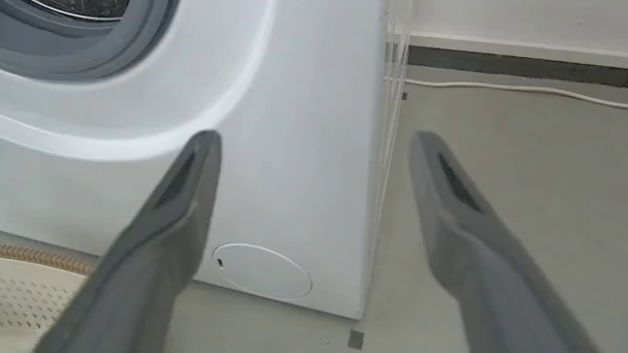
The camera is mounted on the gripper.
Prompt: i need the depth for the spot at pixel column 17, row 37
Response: 42.2 centimeters

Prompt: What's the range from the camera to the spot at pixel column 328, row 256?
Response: 47.3 centimeters

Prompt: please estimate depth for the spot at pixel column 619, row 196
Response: 69.0 centimeters

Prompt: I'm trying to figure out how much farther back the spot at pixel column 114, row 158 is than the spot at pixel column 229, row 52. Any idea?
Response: 10.9 centimeters

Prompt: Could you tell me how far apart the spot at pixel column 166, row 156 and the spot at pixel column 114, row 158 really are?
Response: 6.6 centimeters

